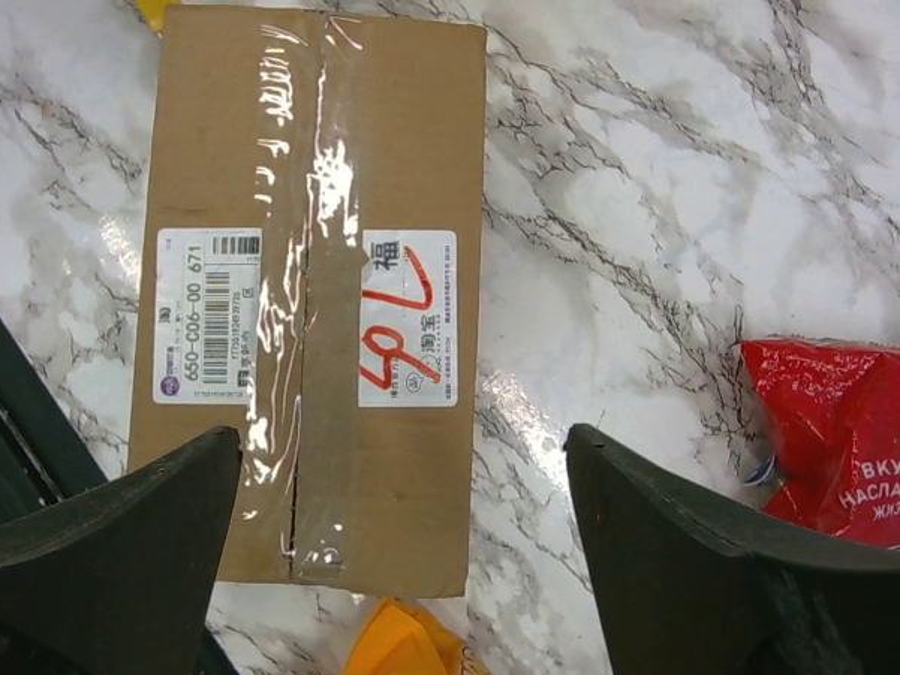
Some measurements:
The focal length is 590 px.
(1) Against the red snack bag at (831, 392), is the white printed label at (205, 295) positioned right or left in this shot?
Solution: left
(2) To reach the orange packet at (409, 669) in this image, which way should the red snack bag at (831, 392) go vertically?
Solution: down
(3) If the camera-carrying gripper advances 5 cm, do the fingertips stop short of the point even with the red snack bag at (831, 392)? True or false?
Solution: true
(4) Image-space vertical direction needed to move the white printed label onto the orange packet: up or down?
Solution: down
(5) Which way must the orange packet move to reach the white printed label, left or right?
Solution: left
